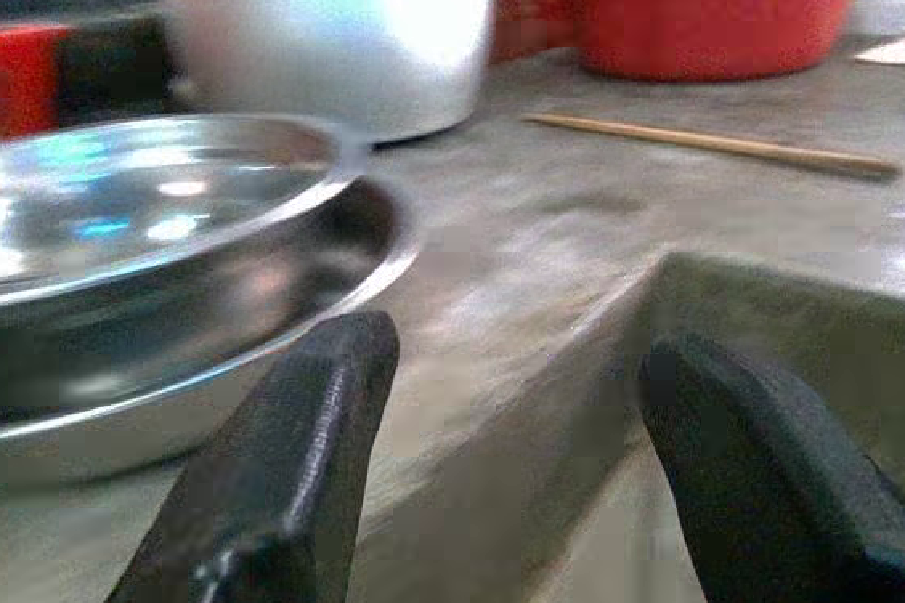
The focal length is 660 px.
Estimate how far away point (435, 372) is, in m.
0.190
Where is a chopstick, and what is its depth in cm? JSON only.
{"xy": [878, 169], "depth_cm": 31.6}
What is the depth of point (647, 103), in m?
0.480
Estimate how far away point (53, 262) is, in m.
0.218
